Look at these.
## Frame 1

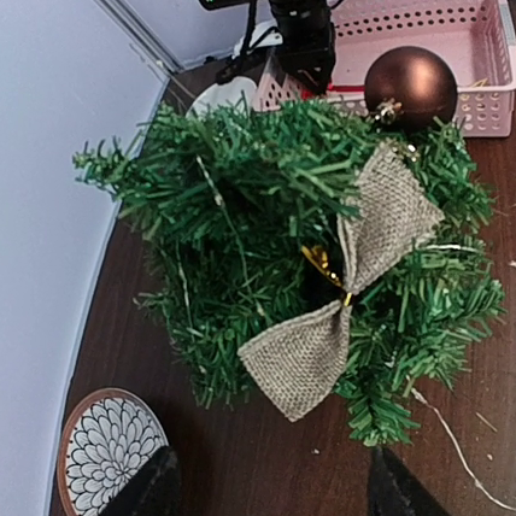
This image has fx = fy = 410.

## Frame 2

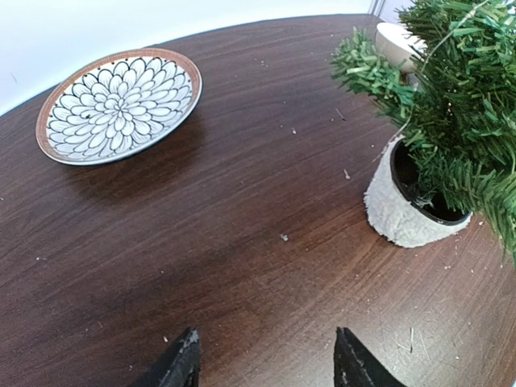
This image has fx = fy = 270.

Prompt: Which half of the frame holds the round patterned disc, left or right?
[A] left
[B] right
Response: [A] left

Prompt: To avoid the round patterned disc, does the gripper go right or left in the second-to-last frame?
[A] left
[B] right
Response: [B] right

